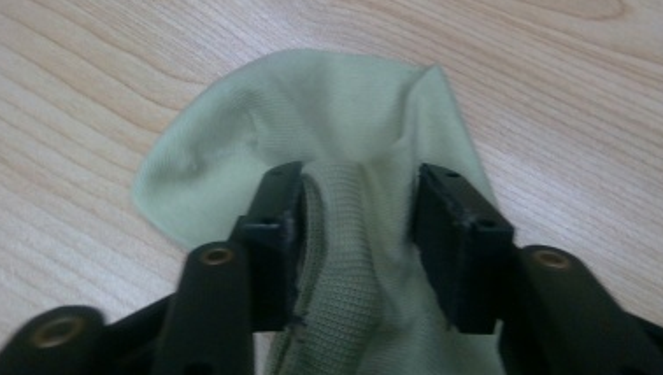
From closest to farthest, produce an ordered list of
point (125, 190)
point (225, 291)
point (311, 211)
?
point (225, 291)
point (311, 211)
point (125, 190)

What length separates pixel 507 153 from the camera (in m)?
0.12

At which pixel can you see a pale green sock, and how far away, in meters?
(337, 107), 0.097 meters

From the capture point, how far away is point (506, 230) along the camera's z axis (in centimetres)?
6.9

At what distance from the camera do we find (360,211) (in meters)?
0.09

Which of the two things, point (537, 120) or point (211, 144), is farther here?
point (537, 120)

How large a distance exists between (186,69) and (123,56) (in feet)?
0.07

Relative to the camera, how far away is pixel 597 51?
125 mm

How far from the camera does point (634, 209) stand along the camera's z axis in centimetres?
11.7

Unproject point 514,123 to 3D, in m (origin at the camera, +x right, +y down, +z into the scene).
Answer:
(0.057, -0.020, 0.120)

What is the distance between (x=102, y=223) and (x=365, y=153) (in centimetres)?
7.9

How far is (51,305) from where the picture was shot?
10.6 cm

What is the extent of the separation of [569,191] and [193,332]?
0.11 m

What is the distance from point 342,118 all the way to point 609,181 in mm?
86

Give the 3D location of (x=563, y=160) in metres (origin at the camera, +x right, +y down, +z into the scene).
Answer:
(0.071, -0.008, 0.118)

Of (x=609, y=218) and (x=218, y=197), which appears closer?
(x=218, y=197)

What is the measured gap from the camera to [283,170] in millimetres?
91

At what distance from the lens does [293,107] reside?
0.10 m
